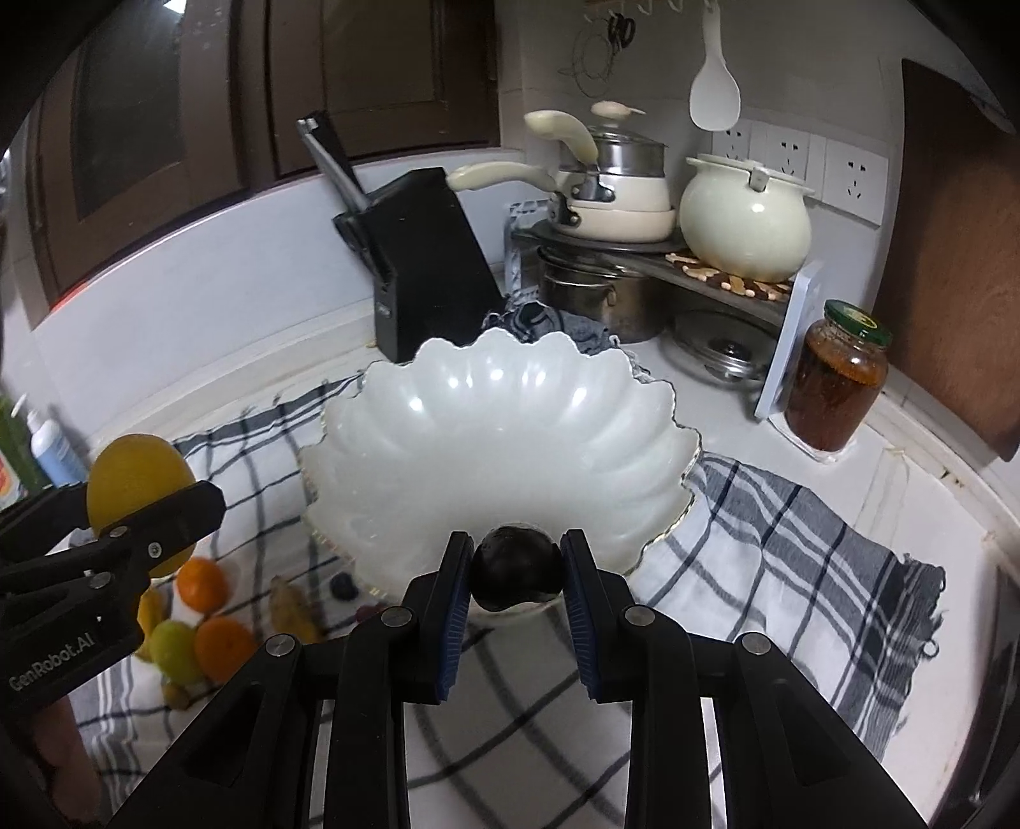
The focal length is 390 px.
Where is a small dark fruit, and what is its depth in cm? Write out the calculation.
Position in the image: (515, 565)
Endpoints: (506, 525), (522, 602)
Apparent span = sqrt((522 - 506)^2 + (602 - 525)^2) = 79 px
Actual span: about 2.3 cm
Distance from the camera = focal length * actual span / apparent span = 390 * 2.3 / 79 = 11.4 cm
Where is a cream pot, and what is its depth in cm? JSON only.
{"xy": [745, 220], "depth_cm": 29.8}
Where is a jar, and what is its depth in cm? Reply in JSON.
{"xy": [845, 364], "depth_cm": 26.8}
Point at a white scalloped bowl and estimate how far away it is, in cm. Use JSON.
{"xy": [497, 430], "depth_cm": 36.4}
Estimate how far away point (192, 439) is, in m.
0.36
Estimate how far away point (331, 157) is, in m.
0.28
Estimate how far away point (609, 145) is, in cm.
35.2
